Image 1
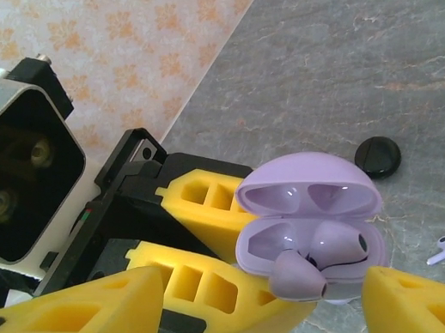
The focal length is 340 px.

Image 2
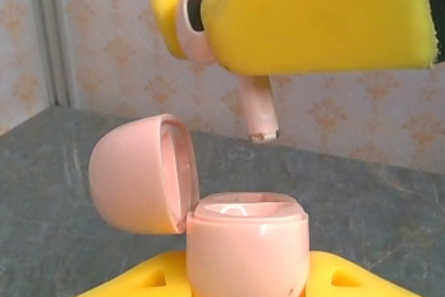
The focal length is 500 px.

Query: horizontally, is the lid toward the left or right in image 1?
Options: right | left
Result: right
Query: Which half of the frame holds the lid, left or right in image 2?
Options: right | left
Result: left
